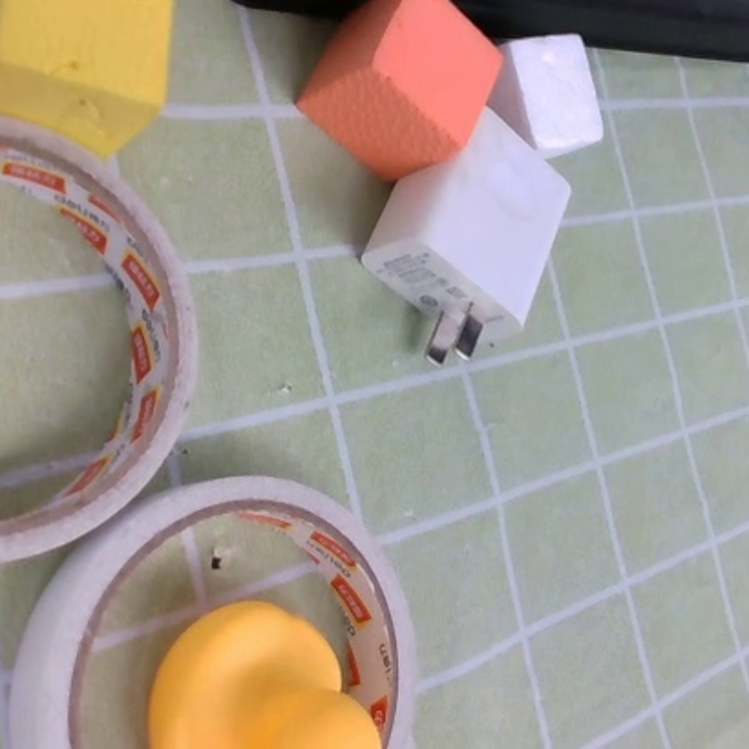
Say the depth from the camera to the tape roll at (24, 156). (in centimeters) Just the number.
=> 23.8
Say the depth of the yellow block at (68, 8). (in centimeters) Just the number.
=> 22.8
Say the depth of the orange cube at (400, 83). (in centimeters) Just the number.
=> 28.6
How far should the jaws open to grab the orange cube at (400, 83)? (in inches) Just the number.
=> 1.9
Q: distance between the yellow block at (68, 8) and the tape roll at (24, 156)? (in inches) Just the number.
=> 1.3
